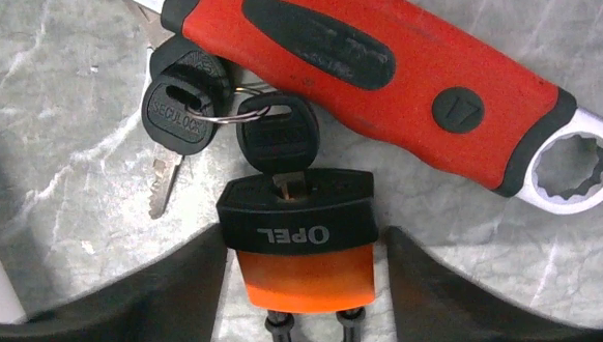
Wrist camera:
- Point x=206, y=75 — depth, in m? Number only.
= 0.126
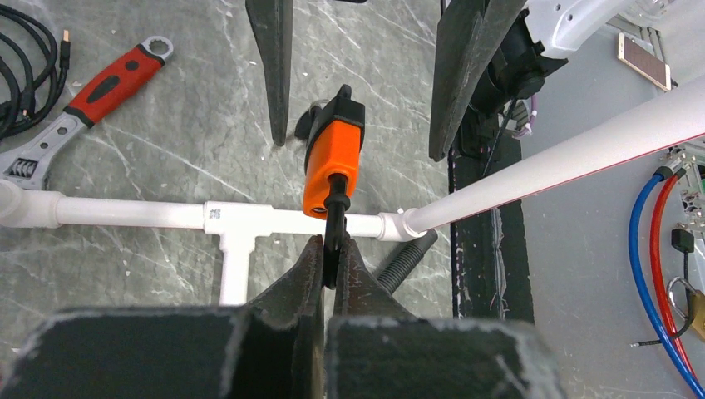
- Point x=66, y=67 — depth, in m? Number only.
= 0.369
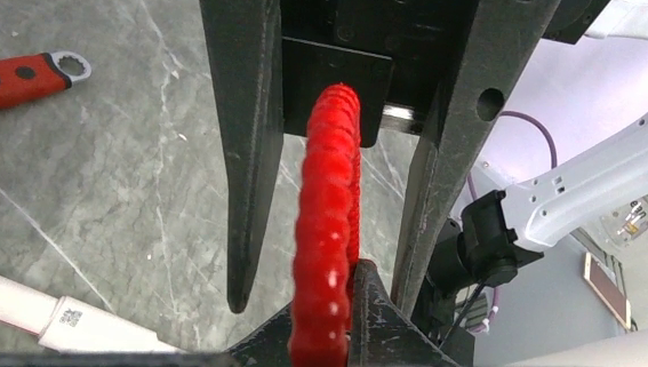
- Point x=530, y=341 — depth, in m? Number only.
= 0.669
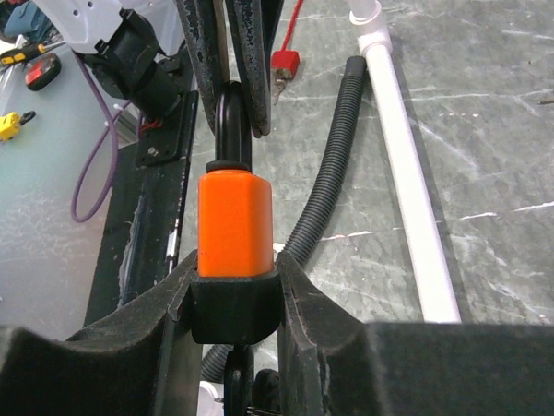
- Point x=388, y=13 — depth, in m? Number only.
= 0.480
